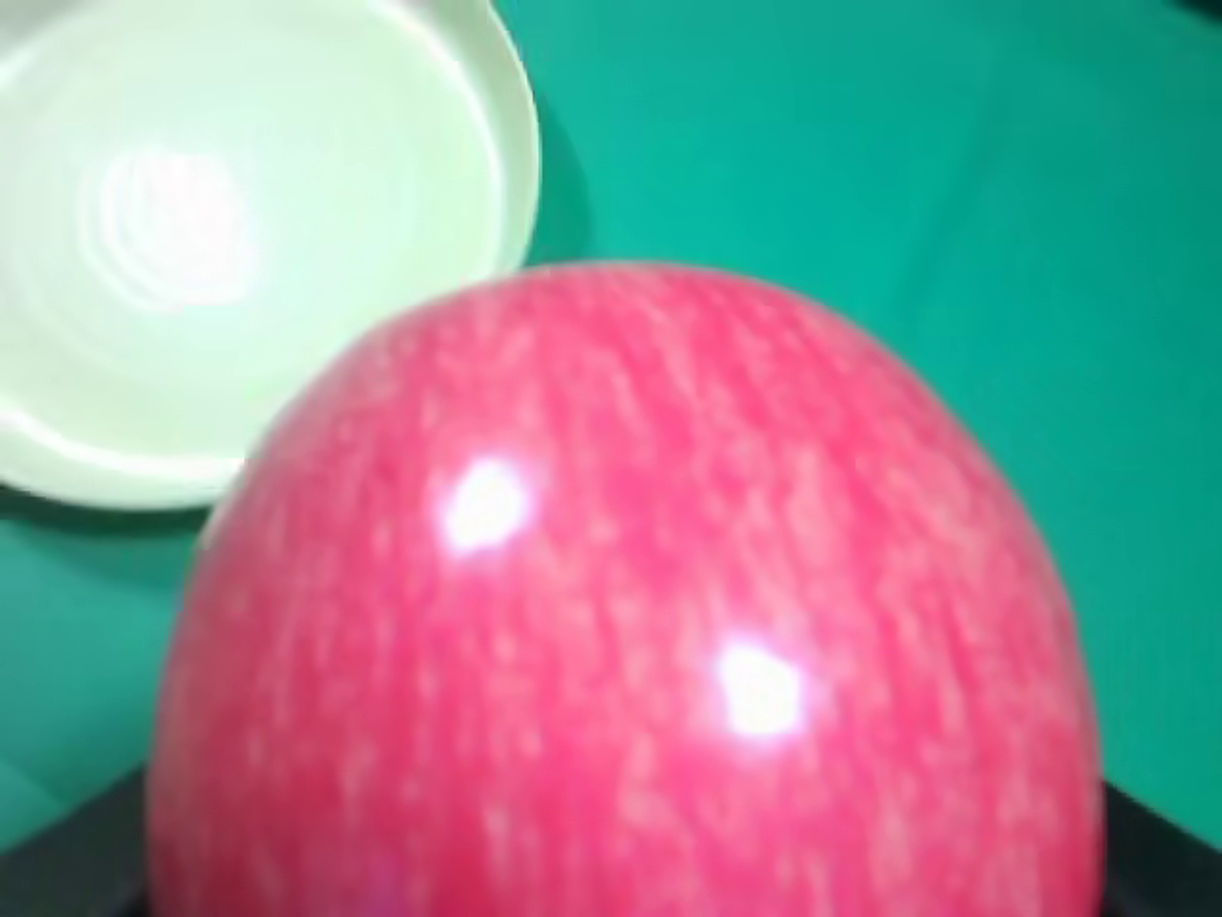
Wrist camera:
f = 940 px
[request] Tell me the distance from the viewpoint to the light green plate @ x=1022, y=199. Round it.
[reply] 28 cm
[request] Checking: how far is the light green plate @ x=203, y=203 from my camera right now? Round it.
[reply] 26 cm
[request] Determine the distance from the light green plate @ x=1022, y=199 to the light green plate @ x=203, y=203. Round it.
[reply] 23 cm
